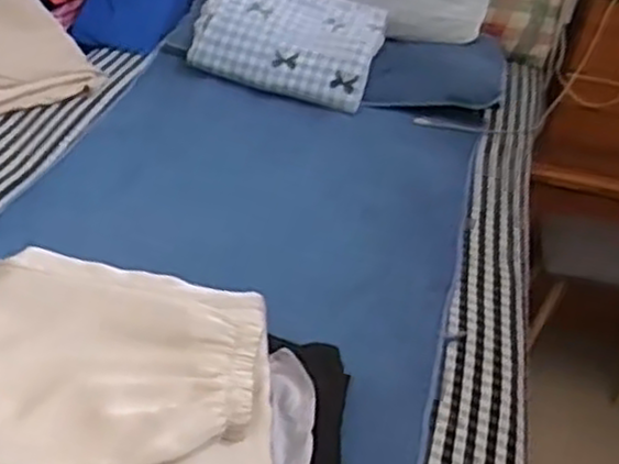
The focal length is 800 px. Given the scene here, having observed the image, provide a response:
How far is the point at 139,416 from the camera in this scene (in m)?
0.77

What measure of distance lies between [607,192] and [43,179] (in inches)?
53.52

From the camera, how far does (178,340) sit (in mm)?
836

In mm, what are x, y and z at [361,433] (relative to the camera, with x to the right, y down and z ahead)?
(55, 228, 924)

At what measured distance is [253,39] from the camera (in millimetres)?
1641

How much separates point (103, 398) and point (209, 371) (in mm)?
112

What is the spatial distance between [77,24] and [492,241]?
1.03m

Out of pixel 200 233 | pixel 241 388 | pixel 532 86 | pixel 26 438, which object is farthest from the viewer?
pixel 532 86

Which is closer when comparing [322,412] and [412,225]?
[322,412]

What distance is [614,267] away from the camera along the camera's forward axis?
207.2 cm

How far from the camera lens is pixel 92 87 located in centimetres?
150.7

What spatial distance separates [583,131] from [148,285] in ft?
4.52

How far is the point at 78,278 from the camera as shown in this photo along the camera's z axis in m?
0.88

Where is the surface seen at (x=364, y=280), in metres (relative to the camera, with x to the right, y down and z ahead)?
(0.074, 0.071, 1.183)

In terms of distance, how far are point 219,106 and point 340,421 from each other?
0.84 metres

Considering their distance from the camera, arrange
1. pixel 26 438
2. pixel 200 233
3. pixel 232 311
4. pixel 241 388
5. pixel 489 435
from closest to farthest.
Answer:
pixel 26 438, pixel 241 388, pixel 232 311, pixel 489 435, pixel 200 233

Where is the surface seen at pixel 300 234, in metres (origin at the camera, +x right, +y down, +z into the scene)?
(-0.017, 0.004, 1.254)

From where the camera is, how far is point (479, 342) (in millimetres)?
1148

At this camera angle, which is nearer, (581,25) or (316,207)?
(316,207)

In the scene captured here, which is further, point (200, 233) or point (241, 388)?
point (200, 233)

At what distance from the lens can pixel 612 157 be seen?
6.562ft

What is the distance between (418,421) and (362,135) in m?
0.72

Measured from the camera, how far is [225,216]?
128.2 centimetres
